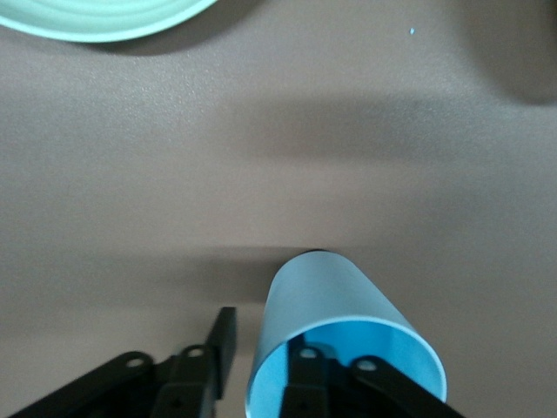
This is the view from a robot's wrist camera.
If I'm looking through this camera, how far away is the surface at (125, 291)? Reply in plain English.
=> Seen from the camera, the surface at (125, 291) lies at a depth of 203 mm.
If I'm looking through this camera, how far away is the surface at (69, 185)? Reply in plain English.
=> Seen from the camera, the surface at (69, 185) lies at a depth of 184 mm.
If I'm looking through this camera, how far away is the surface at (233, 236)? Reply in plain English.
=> Seen from the camera, the surface at (233, 236) lies at a depth of 196 mm.
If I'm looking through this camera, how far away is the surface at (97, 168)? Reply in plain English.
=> Seen from the camera, the surface at (97, 168) lies at a depth of 181 mm.
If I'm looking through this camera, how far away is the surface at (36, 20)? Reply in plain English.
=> Seen from the camera, the surface at (36, 20) lies at a depth of 142 mm.
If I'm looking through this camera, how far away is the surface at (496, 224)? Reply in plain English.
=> Seen from the camera, the surface at (496, 224) lies at a depth of 200 mm.
